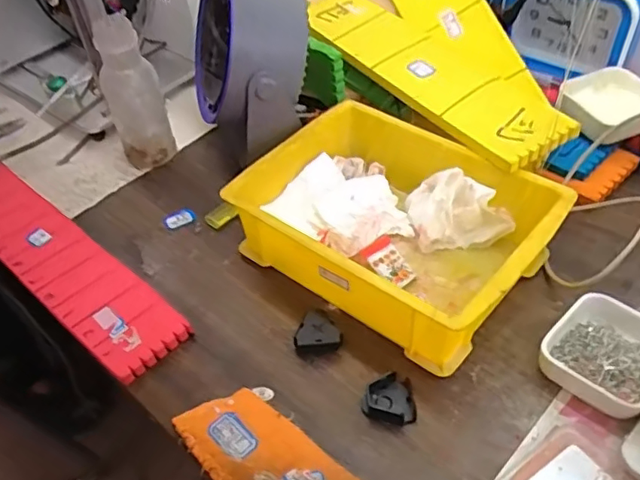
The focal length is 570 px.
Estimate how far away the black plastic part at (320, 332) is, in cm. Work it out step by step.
Edge pixels: (293, 335), (342, 335)
Real size ≈ 4.0 cm
Size in pixels = 342 - 293 = 49 px
Distance from the camera = focal length × real size / size in pixels = 570 × 4.0 / 49 = 46.5 cm
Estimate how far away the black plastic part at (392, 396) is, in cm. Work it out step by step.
Edge pixels: (361, 403), (415, 403)
Real size ≈ 4.1 cm
Size in pixels = 415 - 361 = 54 px
Distance from the camera = focal length × real size / size in pixels = 570 × 4.1 / 54 = 43.3 cm
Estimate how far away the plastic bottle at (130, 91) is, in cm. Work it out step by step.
Edge pixels: (104, 15), (158, 166)
Real size ≈ 16.9 cm
Size in pixels = √((158 - 104)² + (166 - 15)²) = 160 px
Distance from the camera = focal length × real size / size in pixels = 570 × 16.9 / 160 = 60.2 cm
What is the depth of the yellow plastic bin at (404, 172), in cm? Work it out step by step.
Edge pixels: (273, 149), (507, 295)
Real size ≈ 24.1 cm
Size in pixels = √((507 - 273)² + (295 - 149)²) = 276 px
Distance from the camera = focal length × real size / size in pixels = 570 × 24.1 / 276 = 49.8 cm
